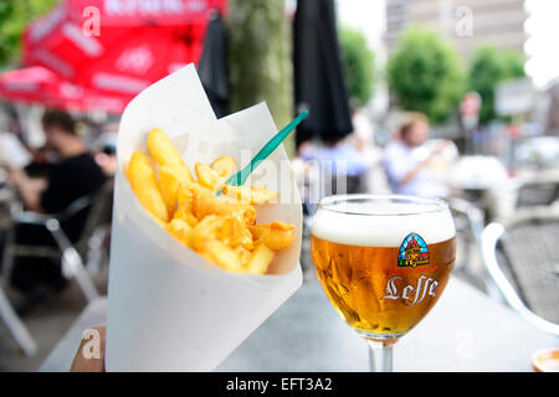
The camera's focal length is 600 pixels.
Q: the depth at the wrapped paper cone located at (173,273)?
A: 32.1 cm, roughly.
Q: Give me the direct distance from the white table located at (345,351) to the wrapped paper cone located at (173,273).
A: I'd say 24.6 cm.
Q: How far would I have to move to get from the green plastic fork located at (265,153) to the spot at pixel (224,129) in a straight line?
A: Around 5.8 cm, point to point.
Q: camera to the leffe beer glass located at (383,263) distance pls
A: Approximately 39.0 cm.
